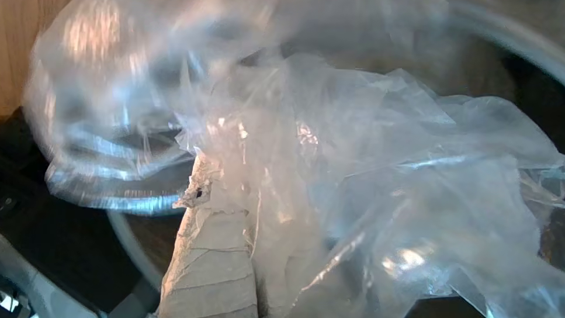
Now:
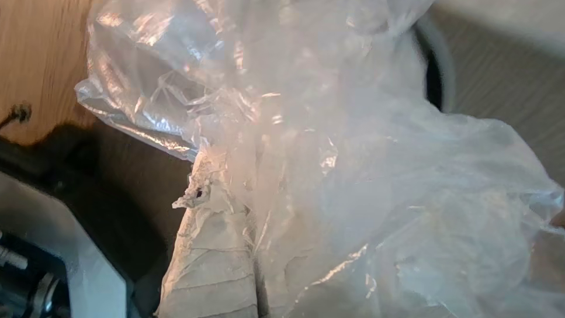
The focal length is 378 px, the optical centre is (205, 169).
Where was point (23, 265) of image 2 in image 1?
out of view
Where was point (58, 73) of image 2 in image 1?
[20, 33]
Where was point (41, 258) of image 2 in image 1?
[2, 279]
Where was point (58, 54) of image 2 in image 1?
[14, 7]
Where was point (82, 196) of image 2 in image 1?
[32, 220]
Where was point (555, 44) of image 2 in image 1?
out of view
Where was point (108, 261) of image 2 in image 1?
[70, 296]
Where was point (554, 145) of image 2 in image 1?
out of view
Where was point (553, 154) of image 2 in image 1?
out of view
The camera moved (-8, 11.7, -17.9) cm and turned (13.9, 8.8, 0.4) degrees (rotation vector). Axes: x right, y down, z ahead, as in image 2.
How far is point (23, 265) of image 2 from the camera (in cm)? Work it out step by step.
In image 1: out of view, so can't triangulate
Depth by eye ≈ 59.4 cm
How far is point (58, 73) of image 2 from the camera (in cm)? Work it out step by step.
In image 1: (20, 33)
Lens distortion: small
Corrected for the turn = (20, 33) rotated by (-13.9, -8.8, -0.4) degrees = (-46, 124)
Shift in x = -46 − 58 = -104 px
Pixels from centre = -46 − 205 = -251 px
Depth = (focal length × move right − pixels from centre × move ahead) / shift = (378 × (-8) − (-251) × (-17.9)) / (-104) = (-3024 − 4492.9) / (-104) = -7516.9 / (-104) = 72.3 cm
